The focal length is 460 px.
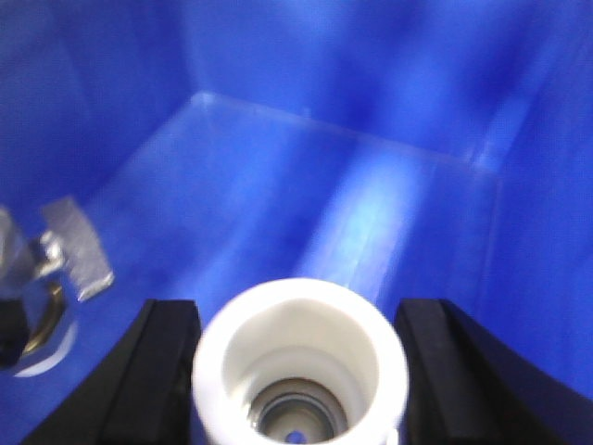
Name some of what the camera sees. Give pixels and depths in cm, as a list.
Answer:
- blue box (371, 185): 36.3 cm

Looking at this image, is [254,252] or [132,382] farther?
[254,252]

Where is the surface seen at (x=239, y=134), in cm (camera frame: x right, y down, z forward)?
(-4.8, -6.5, 40.4)

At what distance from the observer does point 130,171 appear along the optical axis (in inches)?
14.68

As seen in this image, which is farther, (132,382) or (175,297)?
(175,297)

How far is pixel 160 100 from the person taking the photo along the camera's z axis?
39.2 cm

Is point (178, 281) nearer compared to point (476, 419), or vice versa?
point (476, 419)

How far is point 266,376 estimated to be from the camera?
0.110m

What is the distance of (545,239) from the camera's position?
0.792ft

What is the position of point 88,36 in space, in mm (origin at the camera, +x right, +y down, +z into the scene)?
(-135, -113, 305)

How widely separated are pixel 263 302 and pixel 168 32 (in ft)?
1.070

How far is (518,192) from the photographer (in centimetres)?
30.3

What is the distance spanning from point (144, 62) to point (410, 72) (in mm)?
206

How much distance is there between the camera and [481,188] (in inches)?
14.05

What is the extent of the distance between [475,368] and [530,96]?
291 mm

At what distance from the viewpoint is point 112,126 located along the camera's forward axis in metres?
0.350

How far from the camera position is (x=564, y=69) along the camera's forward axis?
0.277 meters

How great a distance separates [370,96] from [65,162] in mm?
235
